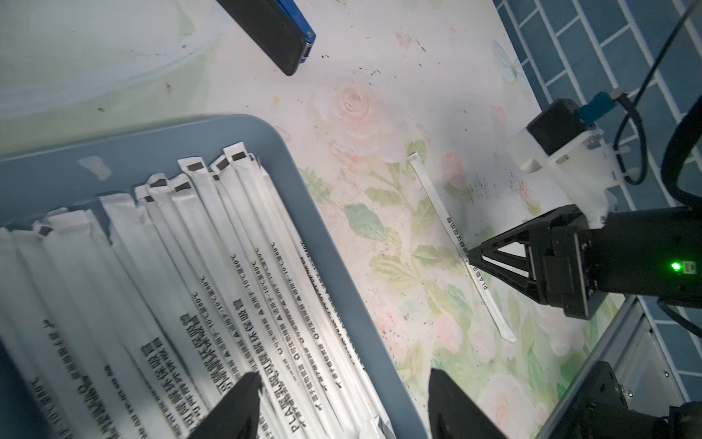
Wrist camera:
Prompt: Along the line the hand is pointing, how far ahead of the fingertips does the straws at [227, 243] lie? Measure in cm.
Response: 9.1 cm

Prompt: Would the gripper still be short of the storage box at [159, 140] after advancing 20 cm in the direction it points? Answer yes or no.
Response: no

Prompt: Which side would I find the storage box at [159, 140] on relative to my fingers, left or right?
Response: left

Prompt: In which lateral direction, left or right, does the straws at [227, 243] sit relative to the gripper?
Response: left

